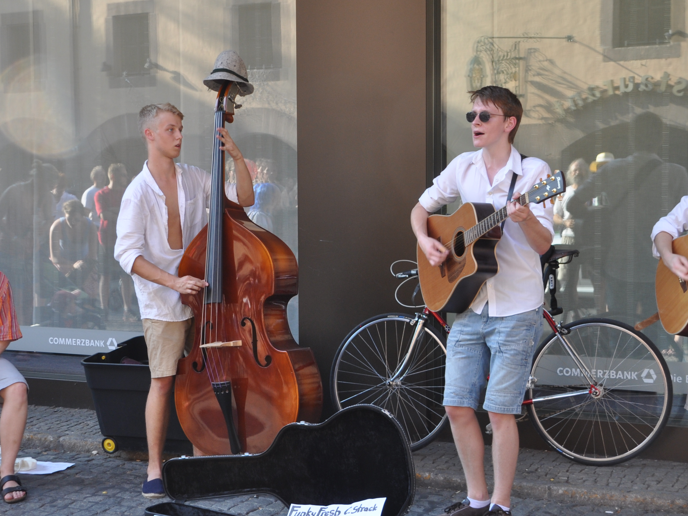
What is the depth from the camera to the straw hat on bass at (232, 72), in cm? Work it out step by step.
Edges: (203, 83), (251, 83)
Real size parallel to the image plane ≈ 24.5 cm
Apparent size = 251 − 203 = 48 px
Focal length ≈ 930 px
Depth = focal length × real size ÷ apparent size = 930 × 24.5 ÷ 48 = 474.7 cm
